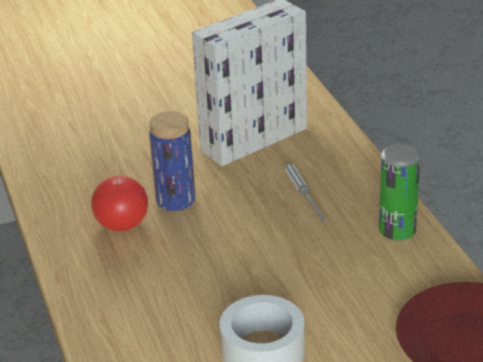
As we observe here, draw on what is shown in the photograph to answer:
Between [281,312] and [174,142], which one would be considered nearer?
[281,312]

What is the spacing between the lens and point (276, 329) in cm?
150.1

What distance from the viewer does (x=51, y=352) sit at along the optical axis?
99.47 inches

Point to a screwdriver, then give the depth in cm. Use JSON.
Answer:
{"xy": [302, 187], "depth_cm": 174.2}

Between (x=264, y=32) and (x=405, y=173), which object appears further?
(x=264, y=32)

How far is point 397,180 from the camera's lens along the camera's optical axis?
158.8 cm

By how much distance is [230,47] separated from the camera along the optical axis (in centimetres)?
172.1

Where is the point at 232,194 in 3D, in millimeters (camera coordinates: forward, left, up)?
(1760, 13, -20)

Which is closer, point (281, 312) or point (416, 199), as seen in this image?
point (281, 312)

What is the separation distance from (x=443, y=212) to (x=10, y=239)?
1061 millimetres

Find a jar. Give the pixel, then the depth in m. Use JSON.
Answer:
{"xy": [172, 161], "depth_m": 1.672}

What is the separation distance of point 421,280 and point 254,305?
0.245 metres

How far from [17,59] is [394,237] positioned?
0.847 metres

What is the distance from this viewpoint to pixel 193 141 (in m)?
1.885

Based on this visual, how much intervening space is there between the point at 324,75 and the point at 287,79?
165.0 cm

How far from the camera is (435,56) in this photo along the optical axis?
352.6 cm

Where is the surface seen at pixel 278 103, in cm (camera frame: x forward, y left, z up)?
(183.5, -5.7, 12.1)

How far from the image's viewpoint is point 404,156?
1585 mm

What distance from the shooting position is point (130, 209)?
165.2 cm
